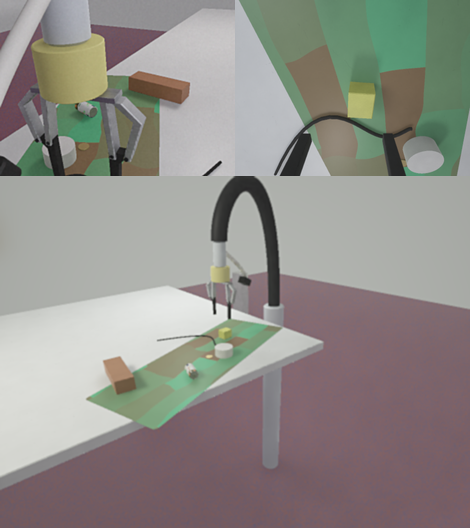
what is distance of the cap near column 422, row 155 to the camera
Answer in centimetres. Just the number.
21.2
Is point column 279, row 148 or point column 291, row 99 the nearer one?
point column 291, row 99
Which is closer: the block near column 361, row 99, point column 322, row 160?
block near column 361, row 99
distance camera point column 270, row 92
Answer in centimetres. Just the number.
20.6
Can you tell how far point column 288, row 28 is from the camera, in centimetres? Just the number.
16.4
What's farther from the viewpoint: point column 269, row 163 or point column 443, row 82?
point column 269, row 163
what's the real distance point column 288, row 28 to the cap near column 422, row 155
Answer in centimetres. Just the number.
24.4
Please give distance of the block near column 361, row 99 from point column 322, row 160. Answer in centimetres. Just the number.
17.3
